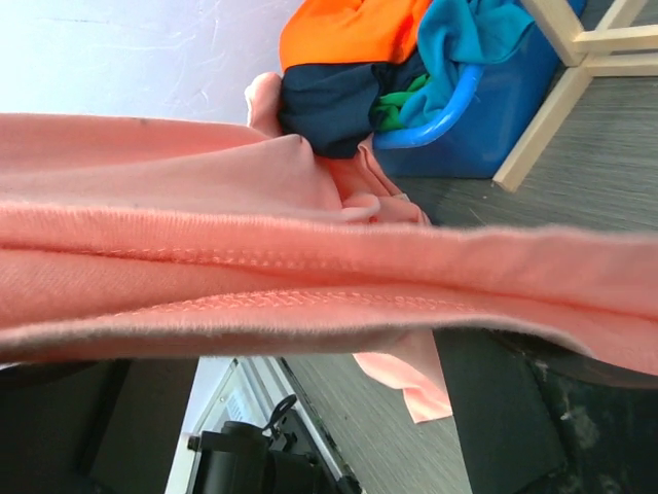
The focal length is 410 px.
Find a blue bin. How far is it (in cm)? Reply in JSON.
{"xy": [467, 143], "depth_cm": 37.6}
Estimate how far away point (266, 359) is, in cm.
63.1
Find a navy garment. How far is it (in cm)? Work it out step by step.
Pixel: (327, 98)
Endpoints: (348, 64), (358, 143)
Span in pixels = sqrt((358 - 348)**2 + (143 - 64)**2) = 80 px
Real span ~ 8.2 cm
Depth = focal length * real span / span in pixels = 410 * 8.2 / 80 = 42.0 cm
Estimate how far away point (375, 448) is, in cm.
40.4
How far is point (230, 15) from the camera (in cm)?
55.2
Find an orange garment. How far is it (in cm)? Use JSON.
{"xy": [330, 31], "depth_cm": 42.6}
